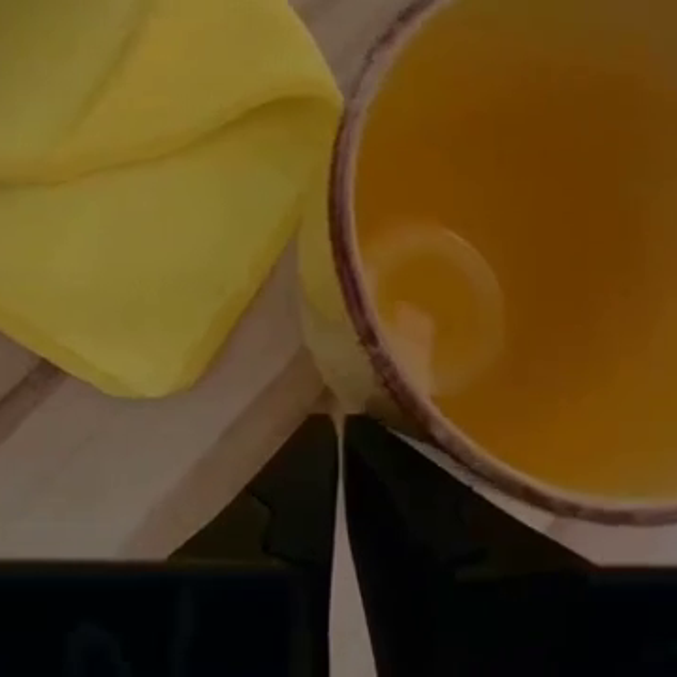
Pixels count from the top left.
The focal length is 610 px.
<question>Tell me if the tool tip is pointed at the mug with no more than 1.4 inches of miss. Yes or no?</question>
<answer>no</answer>
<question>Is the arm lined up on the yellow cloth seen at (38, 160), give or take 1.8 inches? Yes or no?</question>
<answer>no</answer>
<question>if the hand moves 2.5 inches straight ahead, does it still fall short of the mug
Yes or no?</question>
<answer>no</answer>
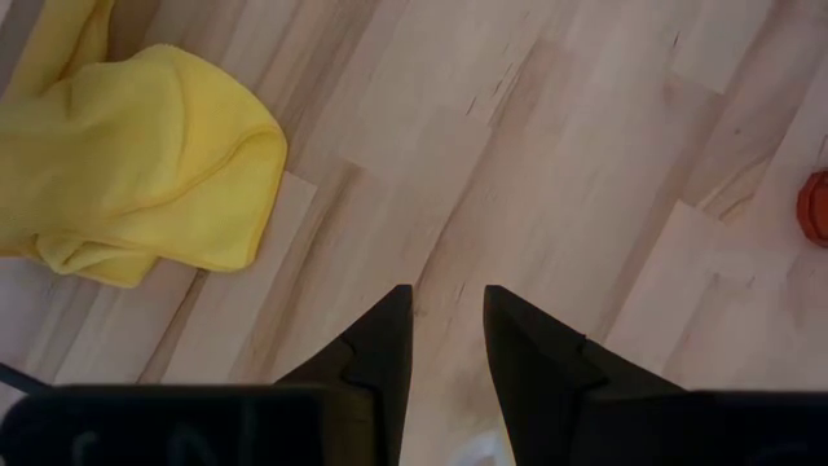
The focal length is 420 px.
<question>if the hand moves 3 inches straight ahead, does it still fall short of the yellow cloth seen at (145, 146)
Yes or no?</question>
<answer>yes</answer>
